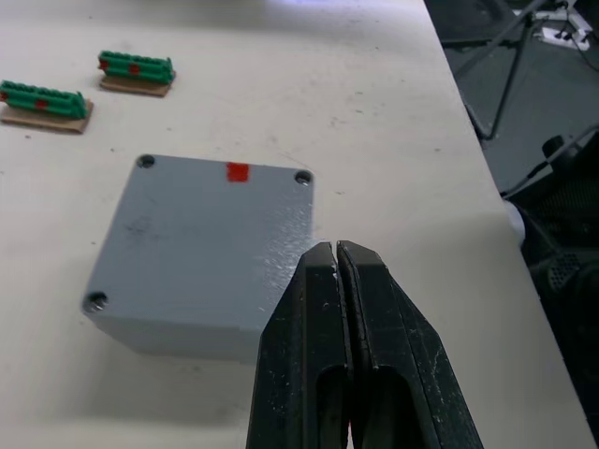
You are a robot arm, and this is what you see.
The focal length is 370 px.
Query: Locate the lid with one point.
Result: column 186, row 234
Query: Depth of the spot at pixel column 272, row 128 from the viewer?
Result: about 24.8 cm
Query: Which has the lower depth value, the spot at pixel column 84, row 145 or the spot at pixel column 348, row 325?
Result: the spot at pixel column 348, row 325
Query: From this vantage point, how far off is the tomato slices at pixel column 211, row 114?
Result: not in the image
